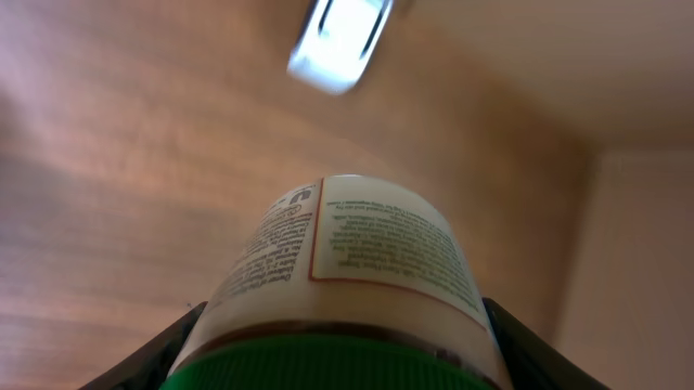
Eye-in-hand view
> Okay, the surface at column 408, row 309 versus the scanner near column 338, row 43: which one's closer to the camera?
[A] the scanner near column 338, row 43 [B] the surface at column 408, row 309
B
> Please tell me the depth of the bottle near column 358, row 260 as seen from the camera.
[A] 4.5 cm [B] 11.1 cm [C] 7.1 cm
C
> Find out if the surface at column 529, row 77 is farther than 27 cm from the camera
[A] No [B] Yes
B
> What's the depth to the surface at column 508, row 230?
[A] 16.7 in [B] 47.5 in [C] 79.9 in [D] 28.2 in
D
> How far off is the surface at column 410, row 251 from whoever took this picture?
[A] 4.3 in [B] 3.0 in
B
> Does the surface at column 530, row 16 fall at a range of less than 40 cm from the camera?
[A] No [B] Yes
A
